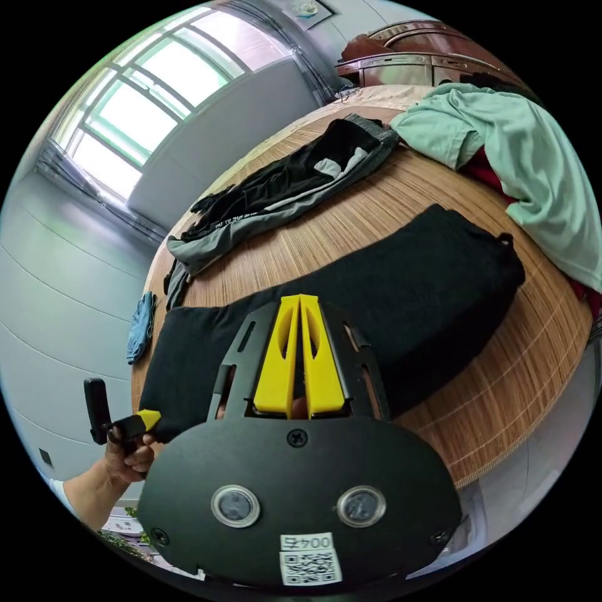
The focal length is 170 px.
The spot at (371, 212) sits 31.5 cm from the camera.
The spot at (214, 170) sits 141.9 cm from the camera.
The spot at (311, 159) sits 39.6 cm from the camera.
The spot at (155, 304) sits 76.3 cm from the camera.
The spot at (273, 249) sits 41.1 cm from the camera.
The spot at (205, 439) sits 4.2 cm from the camera.
